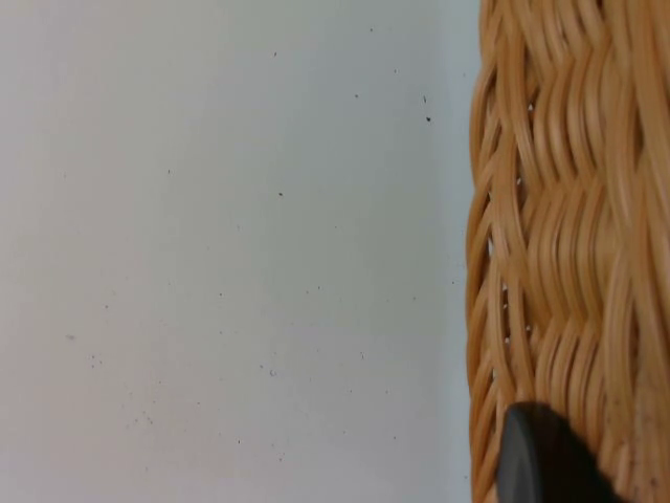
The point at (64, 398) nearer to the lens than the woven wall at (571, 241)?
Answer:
No.
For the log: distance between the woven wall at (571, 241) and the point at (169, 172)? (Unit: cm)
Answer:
21.1 centimetres.
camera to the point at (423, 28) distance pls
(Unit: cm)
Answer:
34.6 centimetres.
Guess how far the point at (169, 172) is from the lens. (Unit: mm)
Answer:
280 millimetres.
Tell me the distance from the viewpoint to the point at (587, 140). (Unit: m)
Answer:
0.106 metres.
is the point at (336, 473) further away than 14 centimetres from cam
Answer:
Yes.
